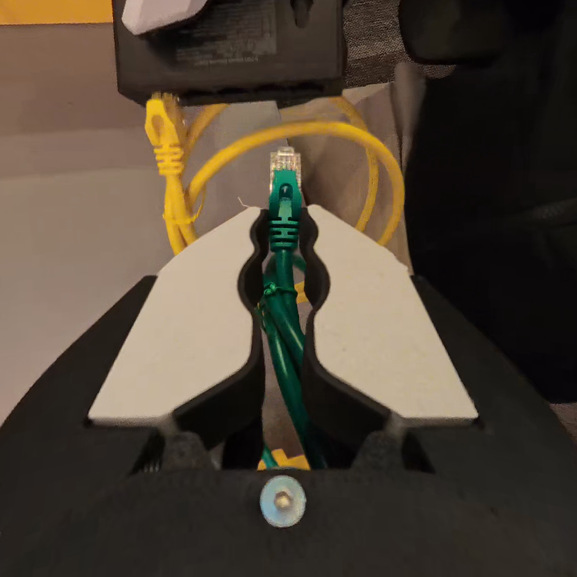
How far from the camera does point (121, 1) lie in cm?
12.0

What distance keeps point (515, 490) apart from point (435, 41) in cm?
37.0

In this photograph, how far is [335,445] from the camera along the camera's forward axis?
109 mm

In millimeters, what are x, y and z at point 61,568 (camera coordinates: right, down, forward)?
(-26, 31, 48)

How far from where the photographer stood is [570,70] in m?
0.24

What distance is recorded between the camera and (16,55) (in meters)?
0.29

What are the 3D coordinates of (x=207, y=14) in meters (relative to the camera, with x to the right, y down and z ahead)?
(-0.028, -0.097, 0.119)

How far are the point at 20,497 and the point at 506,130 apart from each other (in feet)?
1.12

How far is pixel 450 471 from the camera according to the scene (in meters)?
0.06

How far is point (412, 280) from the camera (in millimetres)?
93

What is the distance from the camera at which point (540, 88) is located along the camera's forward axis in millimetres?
258

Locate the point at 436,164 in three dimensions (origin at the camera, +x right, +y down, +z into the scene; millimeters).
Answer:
(141, -122, 344)

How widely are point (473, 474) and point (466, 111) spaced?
0.34m

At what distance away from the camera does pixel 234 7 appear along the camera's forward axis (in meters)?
0.12

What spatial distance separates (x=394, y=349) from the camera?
3.02 inches
